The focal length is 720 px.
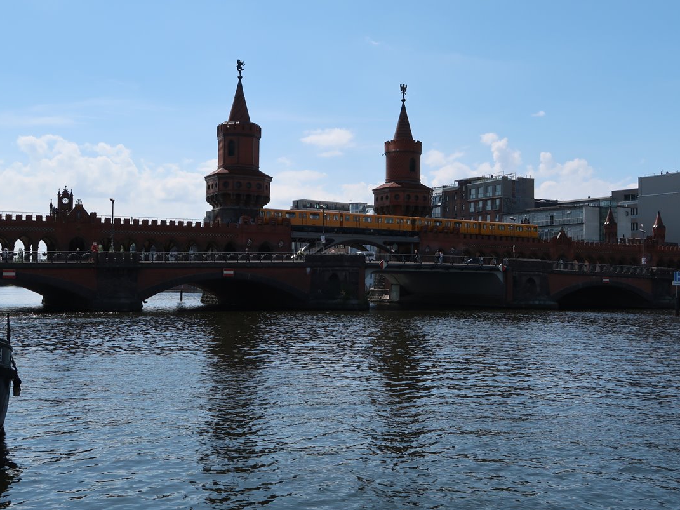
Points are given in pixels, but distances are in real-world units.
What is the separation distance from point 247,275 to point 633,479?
55.4m

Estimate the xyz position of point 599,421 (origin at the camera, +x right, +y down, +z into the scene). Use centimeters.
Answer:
(899, 578, 2535)

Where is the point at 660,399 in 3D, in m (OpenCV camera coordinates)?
(12.99, 5.84, 29.64)

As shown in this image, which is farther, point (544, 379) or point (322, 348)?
point (322, 348)

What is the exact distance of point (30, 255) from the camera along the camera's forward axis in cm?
6540

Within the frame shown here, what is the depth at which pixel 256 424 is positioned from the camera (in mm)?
23746

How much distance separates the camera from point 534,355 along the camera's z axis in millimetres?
42555

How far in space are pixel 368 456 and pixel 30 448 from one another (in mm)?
9524

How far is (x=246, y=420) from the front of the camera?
24.2m

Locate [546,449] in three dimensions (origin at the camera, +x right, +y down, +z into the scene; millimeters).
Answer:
(6049, 5717, 21397)

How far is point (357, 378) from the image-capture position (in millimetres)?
33058

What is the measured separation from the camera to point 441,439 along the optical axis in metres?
22.5

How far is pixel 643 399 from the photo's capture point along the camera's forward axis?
29.4m

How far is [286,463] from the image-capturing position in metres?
19.6

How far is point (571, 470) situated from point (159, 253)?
2240 inches

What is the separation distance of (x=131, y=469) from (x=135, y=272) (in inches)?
1974

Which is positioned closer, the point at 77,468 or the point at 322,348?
the point at 77,468

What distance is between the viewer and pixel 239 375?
32.8 meters

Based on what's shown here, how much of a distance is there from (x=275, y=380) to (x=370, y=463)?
1257 cm

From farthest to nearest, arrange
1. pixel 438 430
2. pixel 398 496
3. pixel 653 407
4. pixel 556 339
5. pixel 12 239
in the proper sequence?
pixel 12 239
pixel 556 339
pixel 653 407
pixel 438 430
pixel 398 496

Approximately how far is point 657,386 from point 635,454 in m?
12.8

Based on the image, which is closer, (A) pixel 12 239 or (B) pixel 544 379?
(B) pixel 544 379

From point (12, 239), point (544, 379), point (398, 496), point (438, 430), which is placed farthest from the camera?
point (12, 239)
